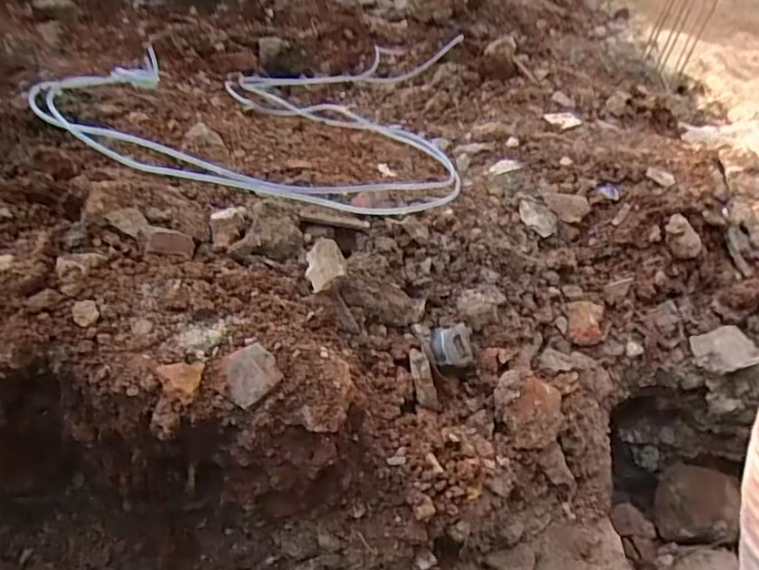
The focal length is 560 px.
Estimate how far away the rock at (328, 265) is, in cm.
75.9
